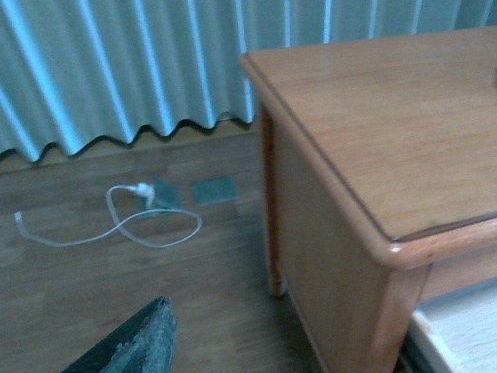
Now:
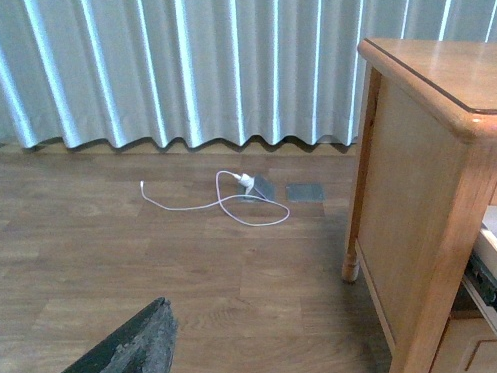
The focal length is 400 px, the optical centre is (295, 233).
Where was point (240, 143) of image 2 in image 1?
[128, 140]
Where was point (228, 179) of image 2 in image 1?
[123, 192]
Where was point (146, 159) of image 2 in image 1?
[17, 179]
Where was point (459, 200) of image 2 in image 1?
[386, 309]
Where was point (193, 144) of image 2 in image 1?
[72, 150]
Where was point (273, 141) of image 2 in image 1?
[166, 132]
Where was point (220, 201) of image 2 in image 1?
[119, 225]
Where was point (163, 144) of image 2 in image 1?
[33, 157]
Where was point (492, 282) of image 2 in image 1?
out of view
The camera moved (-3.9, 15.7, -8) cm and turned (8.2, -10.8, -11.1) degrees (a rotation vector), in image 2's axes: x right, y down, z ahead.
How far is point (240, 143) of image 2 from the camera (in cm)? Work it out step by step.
Same point in image 1: (128, 140)
Lens distortion: small
With the camera's turn undone = (128, 140) rotated by (-8.2, 10.8, 11.1) degrees = (227, 181)
Parallax in y = 181 - 143 = 38 px
Pixels from centre = 181 - 233 = -52 px
Depth = (focal length · move down - pixels from centre · move ahead) / parallax = (400 · 15.7 - (-52) · (-8)) / 38 = (6280 - 416) / 38 = 5864 / 38 = 154.3 cm
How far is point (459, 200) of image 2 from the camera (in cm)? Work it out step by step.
Same point in image 1: (386, 309)
Lens distortion: small
With the camera's turn undone = (386, 309) rotated by (-8.2, 10.8, 11.1) degrees = (451, 403)
Parallax in y = 403 - 200 = 203 px
Pixels from centre = 403 - 233 = 170 px
Depth = (focal length · move down - pixels from centre · move ahead) / parallax = (400 · 15.7 - 170 · (-8)) / 203 = (6280 - (-1360)) / 203 = 7640 / 203 = 37.6 cm
